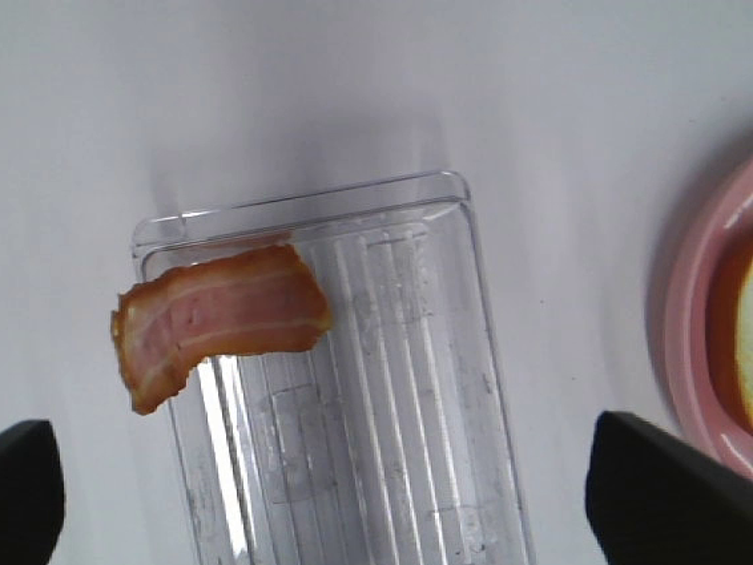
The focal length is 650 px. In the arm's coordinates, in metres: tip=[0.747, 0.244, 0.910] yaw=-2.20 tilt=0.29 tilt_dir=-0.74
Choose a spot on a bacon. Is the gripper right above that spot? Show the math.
Bacon: at (254, 302)
Where the gripper would land: (303, 330)
Offset right in the image: about -0.022 m
Offset up in the image: about 0.013 m
Image right, in the arm's axes = (cos(yaw), sin(yaw)) = (cos(-2.20), sin(-2.20)) = (-0.589, -0.808)
Image up, in the arm's axes = (-sin(yaw), cos(yaw)) = (0.808, -0.589)
Move = offset right * image right + offset up * image up = -0.022 * (-0.589, -0.808) + 0.013 * (0.808, -0.589) = (0.023, 0.010) m
Goal = tip + move = (0.747, 0.244) + (0.023, 0.010) = (0.770, 0.254) m
Distance to move = sqrt(0.023^2 + 0.010^2) = 0.025 m
Lined up (within 0.02 m)? 0.025 >= 0.02, so no
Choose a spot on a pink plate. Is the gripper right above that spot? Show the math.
Pink plate: at (709, 431)
Where the gripper would land: (303, 330)
Offset right in the image: about 0.186 m
Offset up in the image: about -0.044 m
Image right, in the arm's axes = (cos(yaw), sin(yaw)) = (cos(-2.20), sin(-2.20)) = (-0.589, -0.808)
Image up, in the arm's axes = (-sin(yaw), cos(yaw)) = (0.808, -0.589)
Move = offset right * image right + offset up * image up = 0.186 * (-0.589, -0.808) + (-0.044) * (0.808, -0.589) = (-0.145, -0.124) m
Goal = tip + move = (0.747, 0.244) + (-0.145, -0.124) = (0.602, 0.120) m
Distance to move = sqrt((-0.145)^2 + (-0.124)^2) = 0.191 m
Lined up (within 0.02 m)? 0.191 >= 0.02, so no
